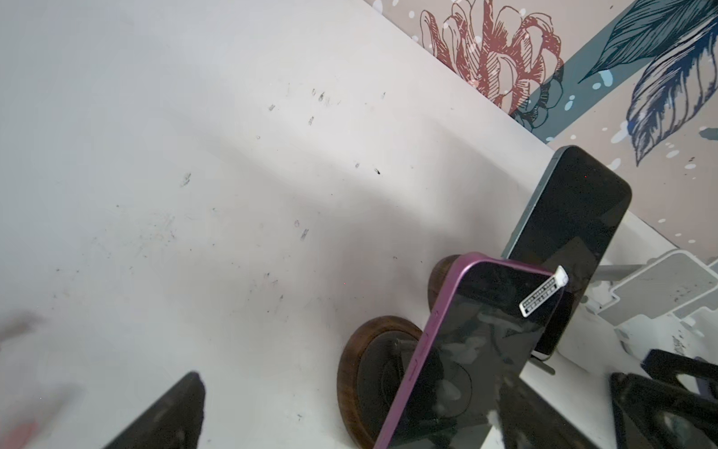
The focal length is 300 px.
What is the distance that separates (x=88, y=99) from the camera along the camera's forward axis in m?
0.215

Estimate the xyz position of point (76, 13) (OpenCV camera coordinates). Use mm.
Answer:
(-235, -163, 235)

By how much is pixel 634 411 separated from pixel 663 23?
495 mm

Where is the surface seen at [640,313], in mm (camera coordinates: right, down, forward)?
(288, 84, 325)

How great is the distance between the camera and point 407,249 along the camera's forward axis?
0.299m

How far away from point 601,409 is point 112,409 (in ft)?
1.423

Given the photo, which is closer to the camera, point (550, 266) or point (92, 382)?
point (92, 382)

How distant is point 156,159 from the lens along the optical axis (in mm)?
222

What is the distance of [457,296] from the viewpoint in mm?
140

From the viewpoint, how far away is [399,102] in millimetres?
382

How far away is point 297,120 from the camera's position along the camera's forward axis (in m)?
0.297

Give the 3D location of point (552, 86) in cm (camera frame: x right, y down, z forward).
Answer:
(30.9, -20.8, 48.9)

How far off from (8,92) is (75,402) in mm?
197

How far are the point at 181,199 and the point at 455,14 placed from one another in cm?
46.1

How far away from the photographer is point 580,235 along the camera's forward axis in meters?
0.237

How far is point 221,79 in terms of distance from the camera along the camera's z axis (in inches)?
10.84

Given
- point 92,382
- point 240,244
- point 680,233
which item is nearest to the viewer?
point 92,382

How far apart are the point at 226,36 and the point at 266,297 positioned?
25.0cm

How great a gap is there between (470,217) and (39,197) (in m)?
0.375

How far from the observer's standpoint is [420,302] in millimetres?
282

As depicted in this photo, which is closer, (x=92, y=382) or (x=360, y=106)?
(x=92, y=382)

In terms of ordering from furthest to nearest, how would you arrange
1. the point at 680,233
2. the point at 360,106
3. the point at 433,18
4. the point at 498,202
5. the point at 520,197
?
the point at 680,233, the point at 433,18, the point at 520,197, the point at 498,202, the point at 360,106

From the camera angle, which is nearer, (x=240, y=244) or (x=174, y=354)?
(x=174, y=354)
